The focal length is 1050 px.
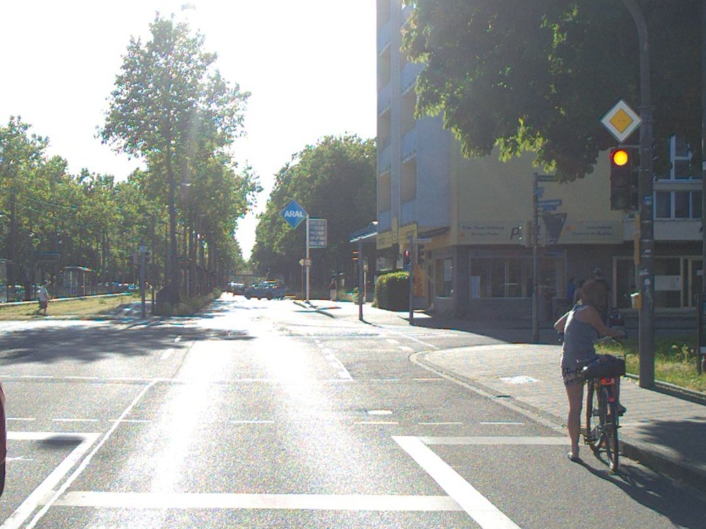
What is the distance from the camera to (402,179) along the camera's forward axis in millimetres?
50184

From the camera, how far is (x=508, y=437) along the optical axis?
35.5ft

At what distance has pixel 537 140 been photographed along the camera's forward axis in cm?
2430

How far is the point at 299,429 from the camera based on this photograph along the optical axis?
1105cm

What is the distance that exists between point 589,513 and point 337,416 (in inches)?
209

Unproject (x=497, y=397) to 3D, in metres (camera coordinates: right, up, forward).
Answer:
(1.99, -1.74, 14.63)

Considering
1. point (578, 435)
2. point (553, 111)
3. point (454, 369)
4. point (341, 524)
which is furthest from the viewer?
point (553, 111)

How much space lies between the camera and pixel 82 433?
34.6 feet

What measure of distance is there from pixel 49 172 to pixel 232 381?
64413 millimetres

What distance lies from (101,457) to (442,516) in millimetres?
3545

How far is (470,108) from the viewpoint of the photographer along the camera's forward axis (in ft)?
61.8

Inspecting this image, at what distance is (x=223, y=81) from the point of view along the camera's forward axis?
2165 inches

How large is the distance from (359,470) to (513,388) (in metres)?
7.05

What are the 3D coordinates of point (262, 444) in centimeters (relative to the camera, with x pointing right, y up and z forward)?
(-87, -165, 1003)

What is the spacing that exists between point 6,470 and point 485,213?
3861 cm

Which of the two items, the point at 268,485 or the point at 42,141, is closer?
the point at 268,485

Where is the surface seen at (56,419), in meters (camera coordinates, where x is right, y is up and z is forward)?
(-3.32, -1.66, 11.56)

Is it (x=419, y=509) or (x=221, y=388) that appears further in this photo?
(x=221, y=388)

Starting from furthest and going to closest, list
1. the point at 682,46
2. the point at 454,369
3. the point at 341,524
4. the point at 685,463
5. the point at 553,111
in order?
the point at 553,111, the point at 454,369, the point at 682,46, the point at 685,463, the point at 341,524

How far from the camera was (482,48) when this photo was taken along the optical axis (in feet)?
56.3

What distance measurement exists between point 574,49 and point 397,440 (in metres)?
12.2

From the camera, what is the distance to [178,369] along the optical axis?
60.7 feet

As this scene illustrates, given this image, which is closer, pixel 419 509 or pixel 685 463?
pixel 419 509
